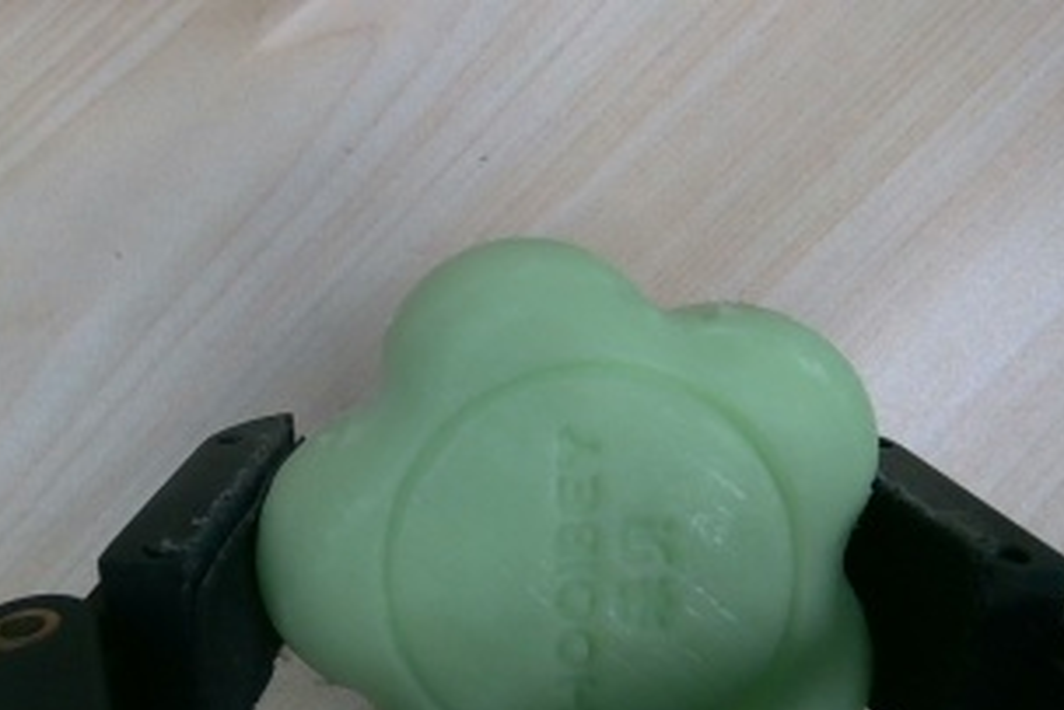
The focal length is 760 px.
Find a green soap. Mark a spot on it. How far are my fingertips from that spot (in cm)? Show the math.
Where the fingertips would meet: pixel (545, 463), depth: about 11.2 cm
Green soap: pixel (554, 529), depth: about 7.0 cm
Forward = object depth - fingertip depth = 7.0 - 11.2 = -4.2 cm
Right of the fingertips: about -0.3 cm
Down from the fingertips: about 0.4 cm
Distance = sqrt(forward^2 + right^2 + down^2) = sqrt((-4.2)^2 + (-0.3)^2 + 0.4^2) = 4.2 cm
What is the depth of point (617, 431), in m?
0.069
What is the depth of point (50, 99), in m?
0.142
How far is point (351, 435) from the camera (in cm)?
7.4
